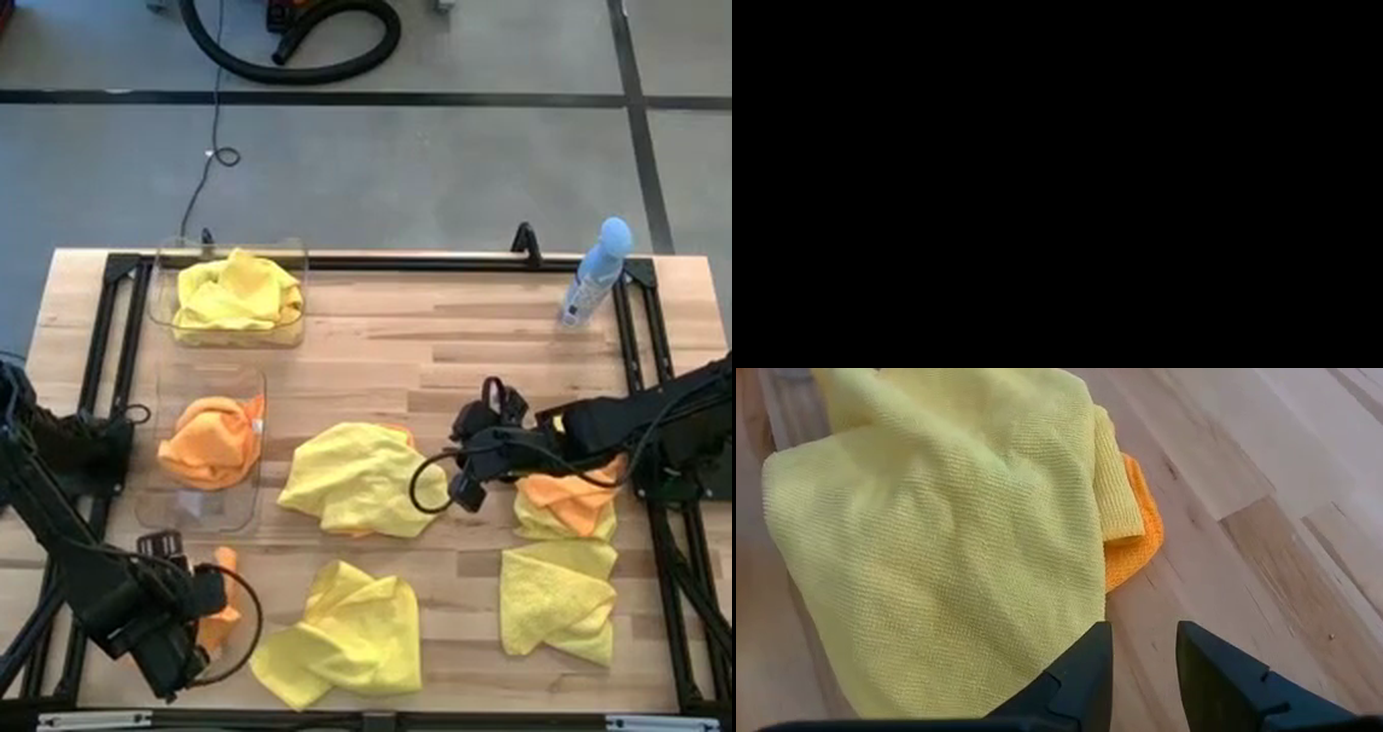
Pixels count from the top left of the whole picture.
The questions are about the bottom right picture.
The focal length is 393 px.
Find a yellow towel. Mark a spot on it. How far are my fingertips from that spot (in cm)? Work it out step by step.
Where the fingertips would meet: at (1152, 638), depth ~ 10.9 cm
Yellow towel: at (938, 534), depth ~ 16.9 cm
Forward = object depth - fingertip depth = 16.9 - 10.9 = 6.0 cm
Right of the fingertips ~ -8.7 cm
Down from the fingertips ~ -3.4 cm
Total distance = sqrt(forward**2 + right**2 + down**2) = sqrt(6.0**2 + (-8.7)**2 + (-3.4)**2) = 11.1 cm
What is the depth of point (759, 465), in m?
0.252
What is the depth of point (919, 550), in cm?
16.8
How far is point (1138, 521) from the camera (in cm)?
19.5
